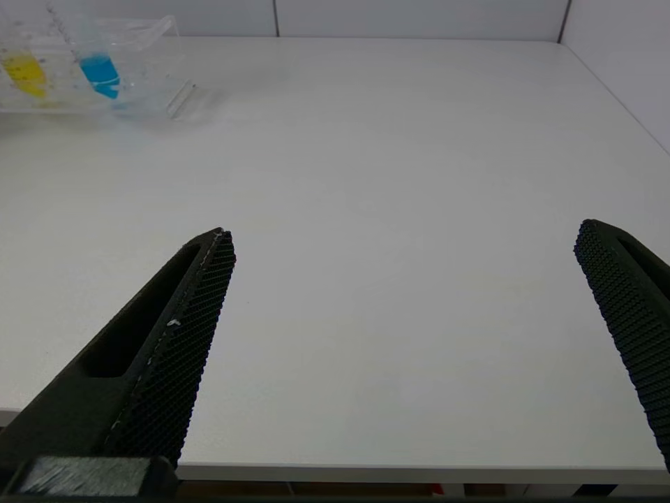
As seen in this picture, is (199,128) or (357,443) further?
(199,128)

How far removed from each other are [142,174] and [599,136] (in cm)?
45.4

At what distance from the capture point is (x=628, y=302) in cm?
9.2

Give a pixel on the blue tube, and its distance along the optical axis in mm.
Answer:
(100, 74), 481 mm

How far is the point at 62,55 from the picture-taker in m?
0.472

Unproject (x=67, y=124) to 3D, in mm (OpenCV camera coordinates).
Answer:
(-289, -138, 515)

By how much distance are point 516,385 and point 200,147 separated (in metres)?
0.367

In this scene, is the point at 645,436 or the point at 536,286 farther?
the point at 536,286

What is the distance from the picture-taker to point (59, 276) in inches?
13.36

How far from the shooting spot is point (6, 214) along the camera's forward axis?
1.301ft

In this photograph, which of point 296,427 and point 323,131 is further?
point 323,131

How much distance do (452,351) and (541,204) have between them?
174 millimetres

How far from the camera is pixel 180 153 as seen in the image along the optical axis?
45.9cm

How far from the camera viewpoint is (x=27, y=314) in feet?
1.033

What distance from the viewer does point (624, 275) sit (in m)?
0.093

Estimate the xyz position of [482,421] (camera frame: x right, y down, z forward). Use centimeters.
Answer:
(8.0, 9.2, 23.9)

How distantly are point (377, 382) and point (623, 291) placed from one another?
0.597 ft

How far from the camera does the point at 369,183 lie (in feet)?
1.332
